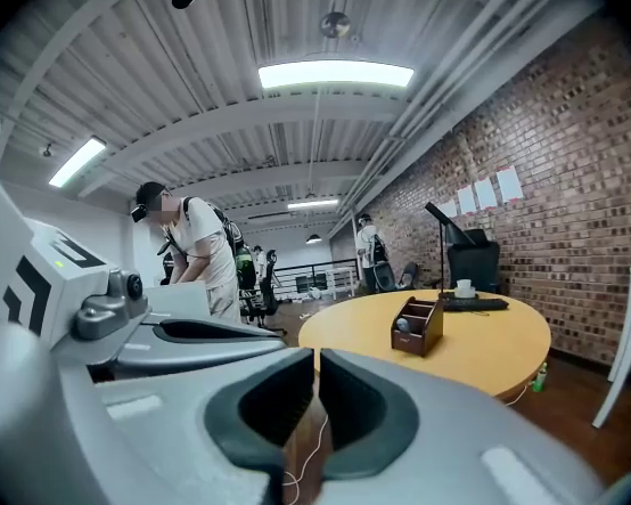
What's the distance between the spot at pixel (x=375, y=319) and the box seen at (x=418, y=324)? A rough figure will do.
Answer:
30 cm
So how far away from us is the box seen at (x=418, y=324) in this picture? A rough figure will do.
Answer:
42 cm
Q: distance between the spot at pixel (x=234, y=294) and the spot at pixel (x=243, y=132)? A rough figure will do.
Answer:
239 cm
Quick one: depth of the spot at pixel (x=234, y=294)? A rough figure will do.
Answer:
109 cm
